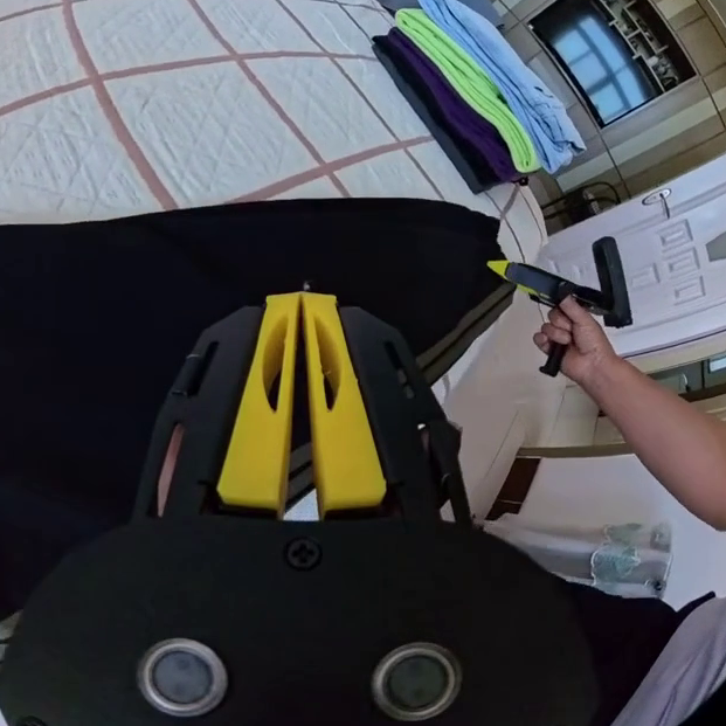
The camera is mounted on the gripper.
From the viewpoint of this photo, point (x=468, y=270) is 17in away.
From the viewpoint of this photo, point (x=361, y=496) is 3in away.
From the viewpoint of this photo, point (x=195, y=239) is 8in away.
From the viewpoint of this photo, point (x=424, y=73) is 17in away.
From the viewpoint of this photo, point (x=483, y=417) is 63in away.
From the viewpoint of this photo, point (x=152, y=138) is 8in away.
